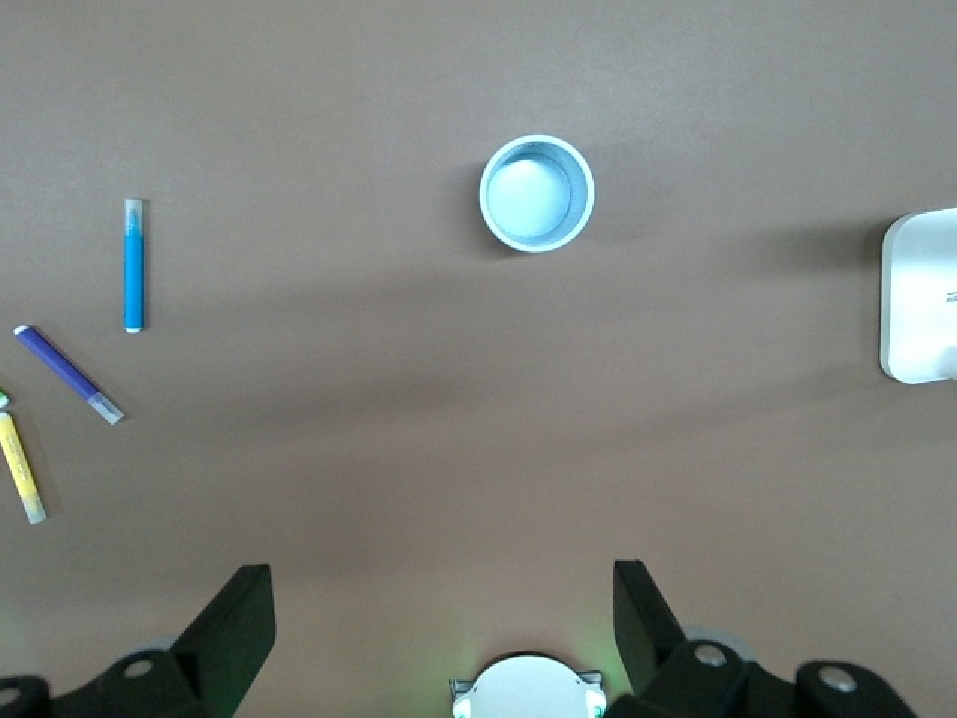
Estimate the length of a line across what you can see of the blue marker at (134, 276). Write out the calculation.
Actual size ≈ 13.1 cm
Opposite edges: (134, 199), (134, 332)
Size in the image = 332 - 199 = 133 px
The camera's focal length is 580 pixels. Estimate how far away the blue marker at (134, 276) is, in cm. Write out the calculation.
Distance from the camera = focal length * actual size / size in the image = 580 * 13.1 / 133 = 57.1 cm
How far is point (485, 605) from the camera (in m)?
0.68
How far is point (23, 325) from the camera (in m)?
0.59
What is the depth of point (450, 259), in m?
0.57
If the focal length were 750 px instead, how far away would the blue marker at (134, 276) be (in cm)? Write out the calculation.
Distance from the camera = focal length * actual size / size in the image = 750 * 13.1 / 133 = 73.9 cm
